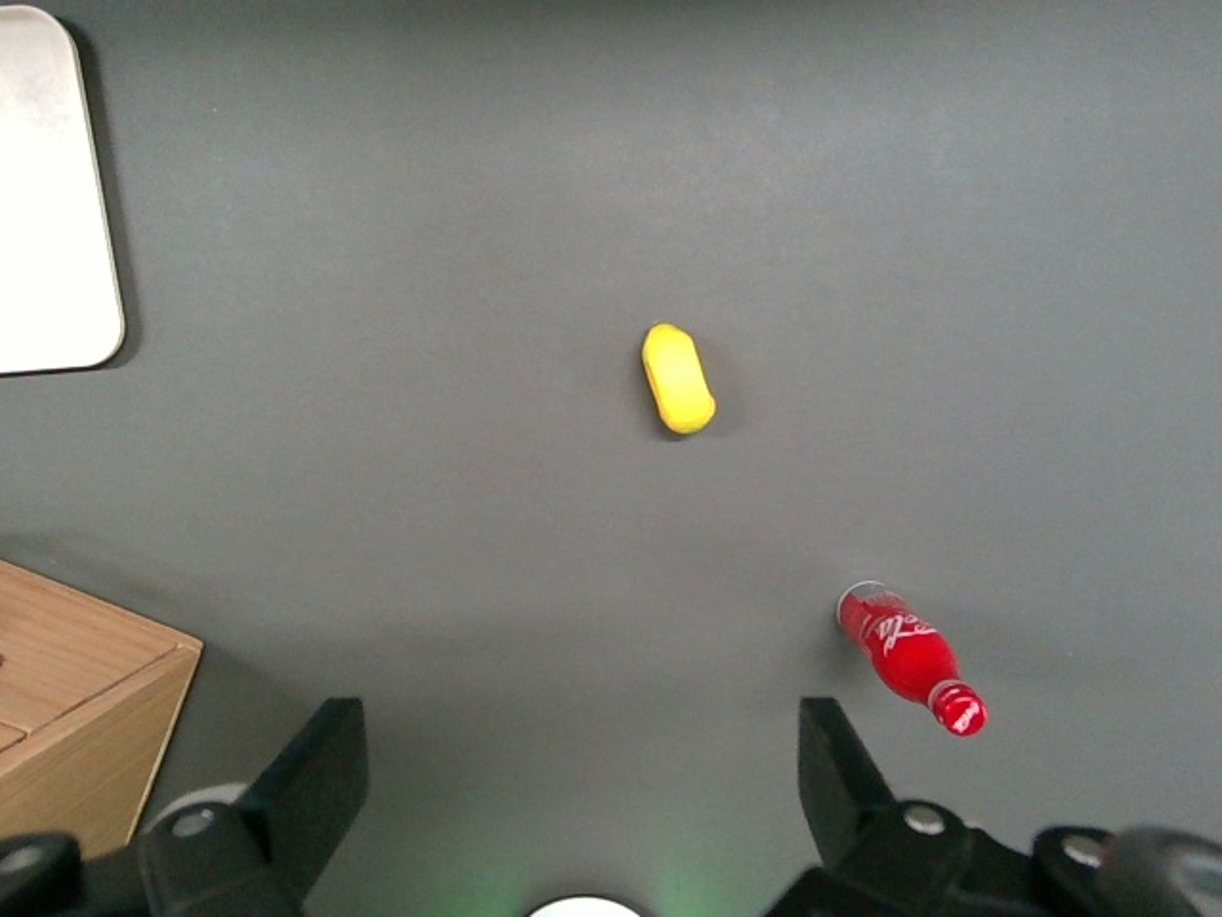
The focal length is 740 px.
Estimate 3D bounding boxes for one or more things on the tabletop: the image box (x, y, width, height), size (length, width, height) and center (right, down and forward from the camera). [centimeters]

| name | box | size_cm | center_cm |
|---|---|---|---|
| red soda bottle | [836, 581, 151, 156] | [4.7, 3.2, 19.4] | [20.4, 13.2, 52.1] |
| yellow oblong object | [642, 323, 74, 113] | [8.2, 4.1, 5.1] | [4.9, -6.1, 56.5] |

